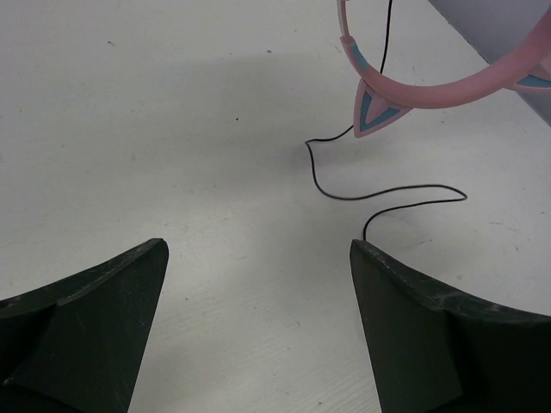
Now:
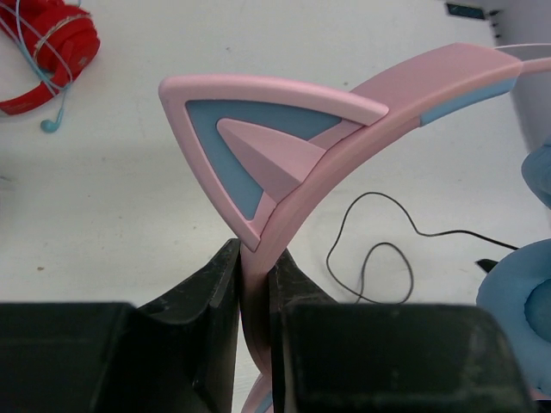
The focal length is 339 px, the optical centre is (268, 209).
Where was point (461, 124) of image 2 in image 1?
[418, 66]
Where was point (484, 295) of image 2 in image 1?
moved
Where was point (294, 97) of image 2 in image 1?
moved
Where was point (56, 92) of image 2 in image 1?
out of view
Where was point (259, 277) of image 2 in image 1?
moved
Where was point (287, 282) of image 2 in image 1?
on the gripper
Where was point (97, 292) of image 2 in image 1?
out of view
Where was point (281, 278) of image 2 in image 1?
on the gripper
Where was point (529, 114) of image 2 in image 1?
[484, 46]
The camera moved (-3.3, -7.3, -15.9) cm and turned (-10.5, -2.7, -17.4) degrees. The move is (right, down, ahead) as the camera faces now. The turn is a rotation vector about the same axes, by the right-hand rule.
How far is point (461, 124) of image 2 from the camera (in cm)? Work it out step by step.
In image 1: (418, 66)
Lens distortion: small
Without the rotation = (418, 66) rotated by (10.5, 2.7, 17.4) degrees = (502, 45)
Parallax in y = 45 - 124 = -79 px
Pixels from centre = 45 - 209 = -164 px
Depth = (focal length × move down - pixels from centre × move ahead) / parallax = (339 × (-7.3) - (-164) × (-15.9)) / (-79) = (-2474.7 - 2607.6) / (-79) = -5082.3 / (-79) = 64.3 cm
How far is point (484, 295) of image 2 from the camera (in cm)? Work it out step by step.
In image 1: it moved, so can't triangulate
Estimated depth ≈ 17.9 cm
